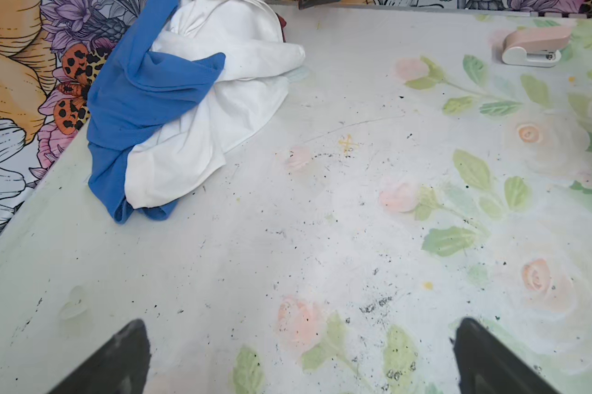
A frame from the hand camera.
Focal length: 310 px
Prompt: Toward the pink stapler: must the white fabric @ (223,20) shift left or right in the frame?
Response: right

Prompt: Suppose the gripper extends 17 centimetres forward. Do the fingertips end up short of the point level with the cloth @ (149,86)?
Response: yes

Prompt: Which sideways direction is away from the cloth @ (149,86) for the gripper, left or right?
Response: right

